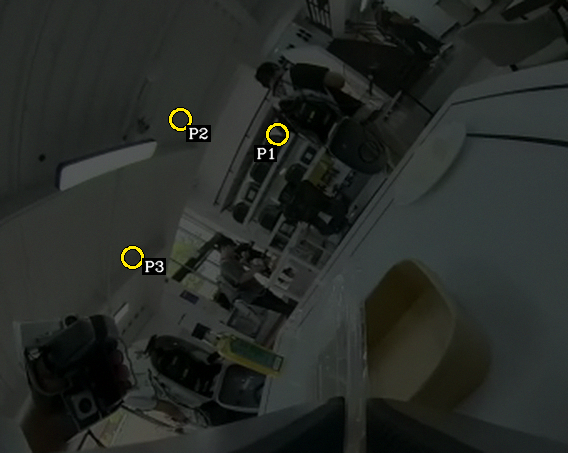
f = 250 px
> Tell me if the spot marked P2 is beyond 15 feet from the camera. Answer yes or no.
no
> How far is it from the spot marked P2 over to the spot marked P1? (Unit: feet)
I'd say 4.5 feet.
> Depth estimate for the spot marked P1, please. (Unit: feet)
11.7 feet.
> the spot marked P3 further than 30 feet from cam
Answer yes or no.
no
